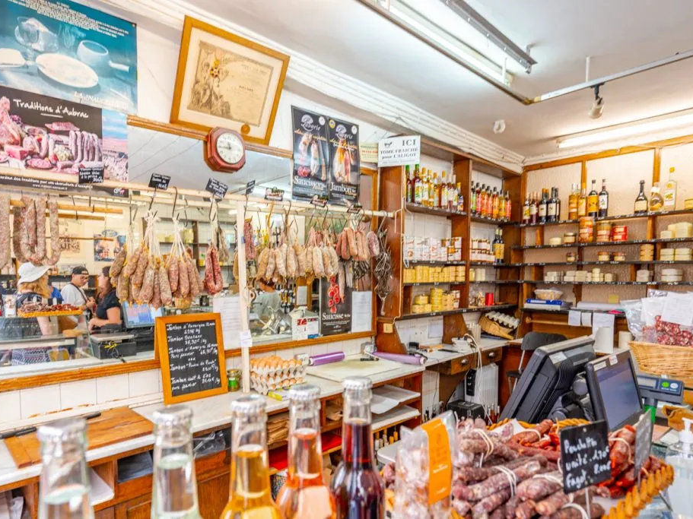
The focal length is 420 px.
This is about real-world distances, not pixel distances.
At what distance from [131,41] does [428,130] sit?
279 cm

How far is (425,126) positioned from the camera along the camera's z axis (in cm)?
416

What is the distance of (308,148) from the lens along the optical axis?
3.14 metres

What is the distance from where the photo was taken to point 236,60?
2.53m

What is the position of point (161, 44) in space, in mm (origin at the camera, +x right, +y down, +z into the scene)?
(-1104, -1284, 2432)

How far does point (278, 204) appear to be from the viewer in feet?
9.08

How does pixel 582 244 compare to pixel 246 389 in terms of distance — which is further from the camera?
pixel 582 244

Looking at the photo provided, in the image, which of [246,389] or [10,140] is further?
[246,389]

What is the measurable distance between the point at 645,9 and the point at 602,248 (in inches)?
117

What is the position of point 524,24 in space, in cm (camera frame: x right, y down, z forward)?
(114, -151, 273)

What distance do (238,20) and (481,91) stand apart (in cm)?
207

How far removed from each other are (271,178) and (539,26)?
202 centimetres

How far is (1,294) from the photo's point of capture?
1873 millimetres

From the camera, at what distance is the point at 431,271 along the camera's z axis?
4121 mm

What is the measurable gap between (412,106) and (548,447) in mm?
3366

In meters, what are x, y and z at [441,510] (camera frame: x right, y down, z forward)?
(0.16, 0.43, 0.72)

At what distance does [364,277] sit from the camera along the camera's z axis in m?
3.60

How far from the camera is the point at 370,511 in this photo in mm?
750

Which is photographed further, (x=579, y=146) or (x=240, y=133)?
(x=579, y=146)

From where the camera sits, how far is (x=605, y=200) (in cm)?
471

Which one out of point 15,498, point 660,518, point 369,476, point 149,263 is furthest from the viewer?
point 149,263

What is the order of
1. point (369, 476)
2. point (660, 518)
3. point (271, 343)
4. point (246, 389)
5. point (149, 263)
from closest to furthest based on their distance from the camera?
point (369, 476) → point (660, 518) → point (149, 263) → point (246, 389) → point (271, 343)

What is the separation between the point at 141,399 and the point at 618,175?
5.21m
